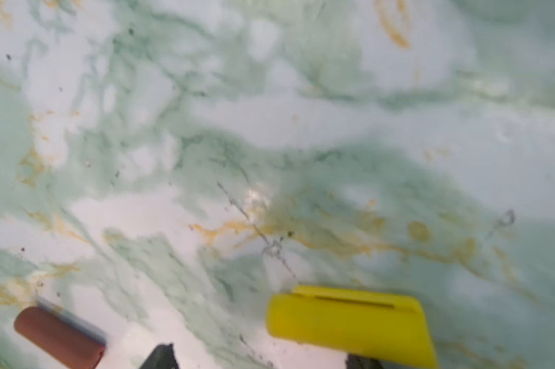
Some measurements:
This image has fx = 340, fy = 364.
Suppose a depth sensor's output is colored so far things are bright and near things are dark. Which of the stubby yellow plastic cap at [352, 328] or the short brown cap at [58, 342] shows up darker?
the stubby yellow plastic cap
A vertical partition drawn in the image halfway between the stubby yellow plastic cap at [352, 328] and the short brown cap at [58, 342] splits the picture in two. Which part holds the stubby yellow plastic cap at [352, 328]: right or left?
right
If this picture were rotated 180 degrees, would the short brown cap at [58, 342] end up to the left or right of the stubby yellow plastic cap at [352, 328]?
right
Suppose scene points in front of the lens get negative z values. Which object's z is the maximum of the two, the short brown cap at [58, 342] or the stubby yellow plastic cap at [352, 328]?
the stubby yellow plastic cap
